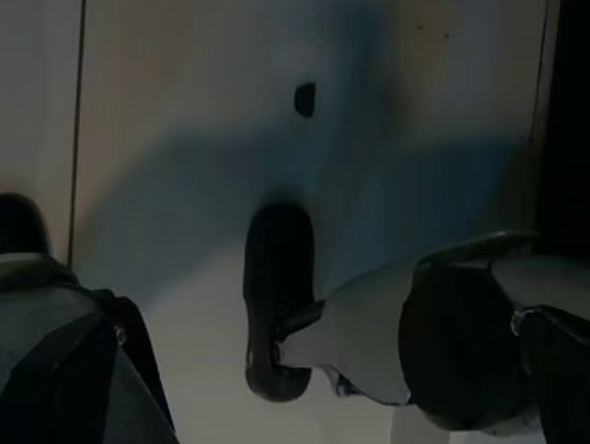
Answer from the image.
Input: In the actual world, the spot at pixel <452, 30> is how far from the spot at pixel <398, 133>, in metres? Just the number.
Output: 0.117
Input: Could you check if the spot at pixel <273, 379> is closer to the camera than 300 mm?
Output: No.
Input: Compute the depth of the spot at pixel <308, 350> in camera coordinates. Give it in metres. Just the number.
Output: 0.531
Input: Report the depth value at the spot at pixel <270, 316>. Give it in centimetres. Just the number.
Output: 61.9
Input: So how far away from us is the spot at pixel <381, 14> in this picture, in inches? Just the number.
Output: 26.2
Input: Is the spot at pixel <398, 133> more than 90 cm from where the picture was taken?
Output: No.
